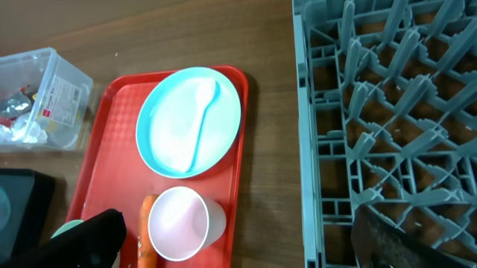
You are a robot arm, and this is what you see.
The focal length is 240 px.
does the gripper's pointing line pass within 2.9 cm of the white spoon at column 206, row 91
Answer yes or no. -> No.
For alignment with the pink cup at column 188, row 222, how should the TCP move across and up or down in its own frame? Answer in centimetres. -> Left by 6.6 cm and down by 17.6 cm.
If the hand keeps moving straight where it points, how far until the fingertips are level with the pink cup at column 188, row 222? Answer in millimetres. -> 177 mm.
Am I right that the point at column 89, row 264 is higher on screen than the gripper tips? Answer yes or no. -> No.
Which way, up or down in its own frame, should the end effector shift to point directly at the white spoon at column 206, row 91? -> Down.
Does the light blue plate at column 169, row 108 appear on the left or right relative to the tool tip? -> Left.
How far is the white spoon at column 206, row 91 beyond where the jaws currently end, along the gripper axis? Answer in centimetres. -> 31.5 cm.
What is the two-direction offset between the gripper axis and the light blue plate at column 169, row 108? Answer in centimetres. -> Left by 11.7 cm and down by 6.2 cm.
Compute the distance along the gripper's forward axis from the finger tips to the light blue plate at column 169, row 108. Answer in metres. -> 0.323 m.
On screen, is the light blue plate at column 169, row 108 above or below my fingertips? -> Above.
